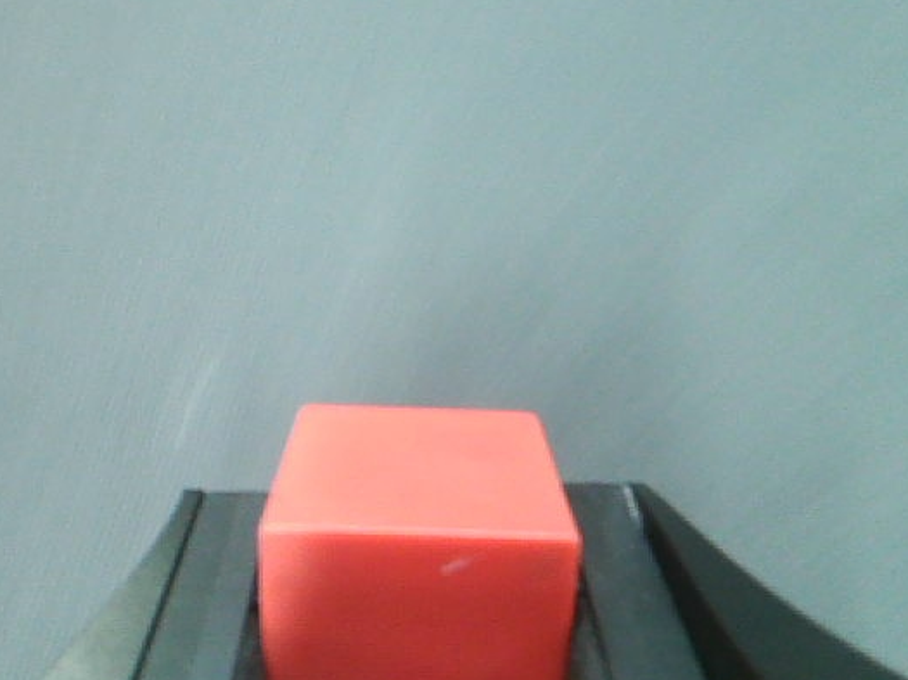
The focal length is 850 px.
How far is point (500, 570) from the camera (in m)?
0.09
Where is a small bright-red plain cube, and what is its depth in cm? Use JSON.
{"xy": [422, 540], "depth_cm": 8.7}
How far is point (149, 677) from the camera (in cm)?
7.9
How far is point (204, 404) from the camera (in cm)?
25.0
